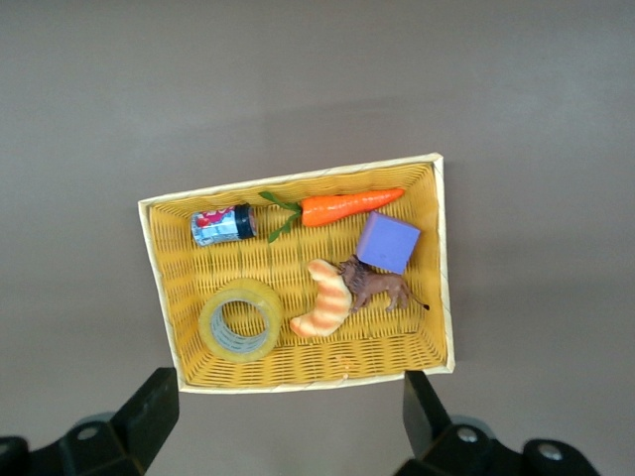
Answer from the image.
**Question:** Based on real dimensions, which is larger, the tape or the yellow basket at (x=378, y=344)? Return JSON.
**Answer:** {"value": "yellow basket"}

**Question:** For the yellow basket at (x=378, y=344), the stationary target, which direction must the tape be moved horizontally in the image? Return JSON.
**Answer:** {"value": "right"}

